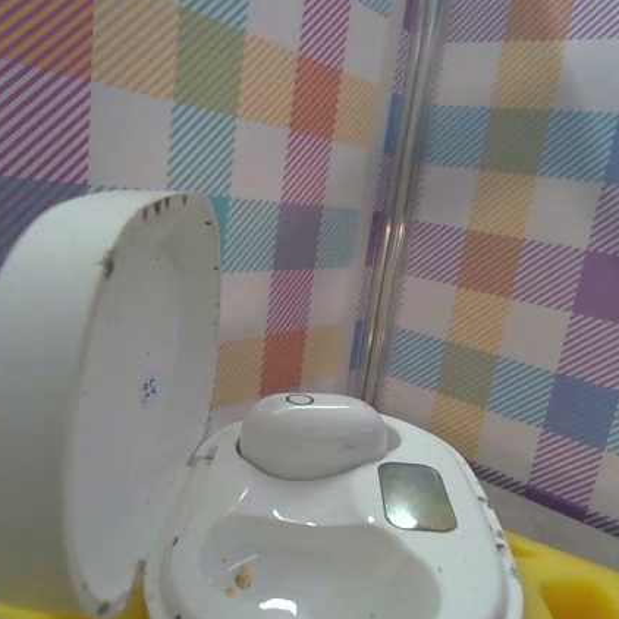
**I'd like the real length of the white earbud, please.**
2.0 cm.

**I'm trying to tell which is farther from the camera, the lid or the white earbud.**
The white earbud.

